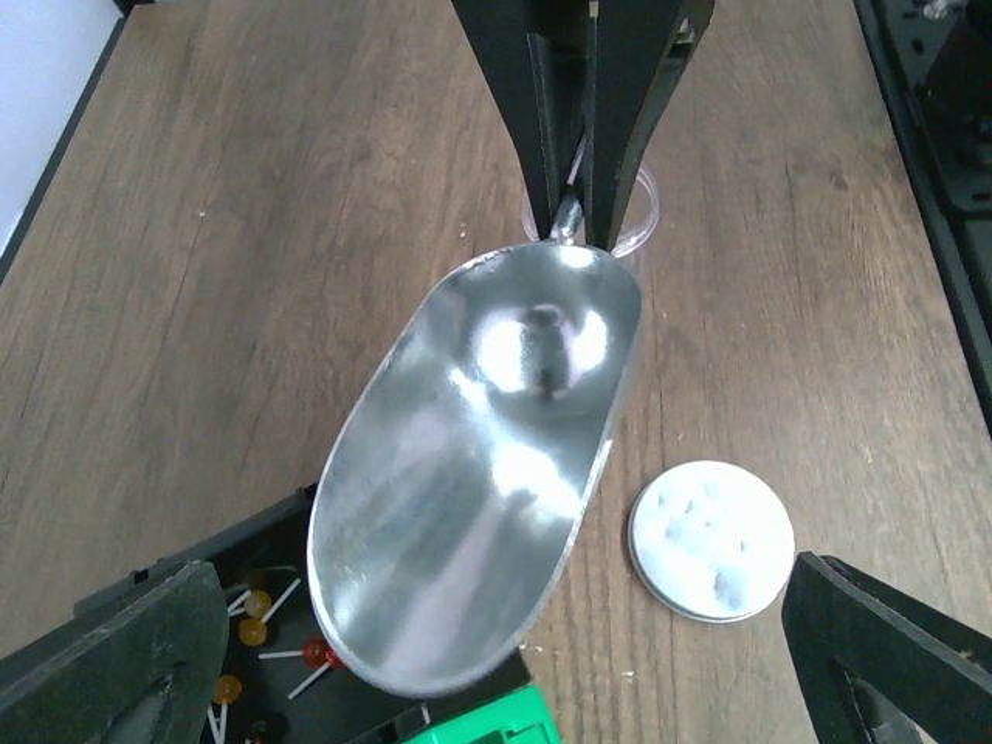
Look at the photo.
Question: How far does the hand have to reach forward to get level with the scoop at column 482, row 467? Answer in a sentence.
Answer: Measured along the approach axis, the fingertips are short of the scoop at column 482, row 467 by 1.8 inches.

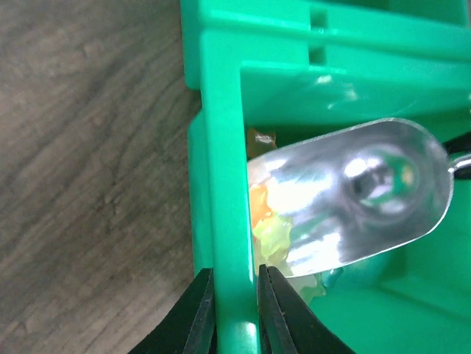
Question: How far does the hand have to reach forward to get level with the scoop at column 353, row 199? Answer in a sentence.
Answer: Measured along the approach axis, the fingertips are short of the scoop at column 353, row 199 by 2.1 inches.

